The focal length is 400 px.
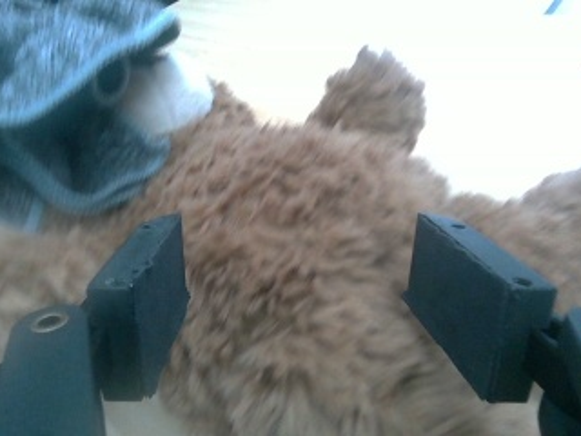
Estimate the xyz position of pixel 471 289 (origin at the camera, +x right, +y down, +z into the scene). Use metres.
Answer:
(0.035, 0.014, 0.078)

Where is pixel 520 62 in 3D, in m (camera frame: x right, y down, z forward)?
(0.201, -0.136, 0.358)

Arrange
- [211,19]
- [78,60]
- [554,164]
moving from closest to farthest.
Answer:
[78,60], [554,164], [211,19]

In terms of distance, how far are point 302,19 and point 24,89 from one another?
0.413 meters

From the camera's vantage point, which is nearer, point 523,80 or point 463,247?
point 463,247

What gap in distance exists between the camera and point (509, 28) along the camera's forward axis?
40.4cm

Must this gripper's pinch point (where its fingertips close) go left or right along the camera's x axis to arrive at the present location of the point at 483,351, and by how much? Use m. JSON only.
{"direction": "right", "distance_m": 0.034}

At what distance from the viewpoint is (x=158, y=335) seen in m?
0.076

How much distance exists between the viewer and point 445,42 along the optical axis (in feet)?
1.305

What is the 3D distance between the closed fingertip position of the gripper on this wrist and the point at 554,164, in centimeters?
23.7

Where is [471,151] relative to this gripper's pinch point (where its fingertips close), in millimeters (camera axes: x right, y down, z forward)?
(126, -53, 174)

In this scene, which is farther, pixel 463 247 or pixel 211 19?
pixel 211 19

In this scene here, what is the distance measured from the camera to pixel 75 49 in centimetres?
13.9

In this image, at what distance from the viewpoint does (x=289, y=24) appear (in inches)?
18.60

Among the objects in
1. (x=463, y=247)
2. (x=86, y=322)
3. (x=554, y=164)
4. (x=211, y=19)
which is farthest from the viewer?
(x=211, y=19)

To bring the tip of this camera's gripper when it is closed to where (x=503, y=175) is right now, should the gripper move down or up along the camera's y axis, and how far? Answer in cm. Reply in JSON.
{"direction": "up", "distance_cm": 3.4}

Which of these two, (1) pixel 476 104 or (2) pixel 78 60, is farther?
(1) pixel 476 104

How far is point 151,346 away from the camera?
0.072m

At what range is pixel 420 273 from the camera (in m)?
0.095

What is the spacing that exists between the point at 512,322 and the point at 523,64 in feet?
1.191

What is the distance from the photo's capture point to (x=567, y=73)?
340mm

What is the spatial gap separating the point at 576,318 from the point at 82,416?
71 millimetres

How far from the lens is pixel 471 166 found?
0.278 m

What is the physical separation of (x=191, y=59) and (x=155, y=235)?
40.5 cm

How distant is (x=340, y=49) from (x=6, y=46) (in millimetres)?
332

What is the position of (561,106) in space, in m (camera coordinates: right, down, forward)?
(0.205, -0.085, 0.311)

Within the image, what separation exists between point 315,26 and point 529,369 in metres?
0.461
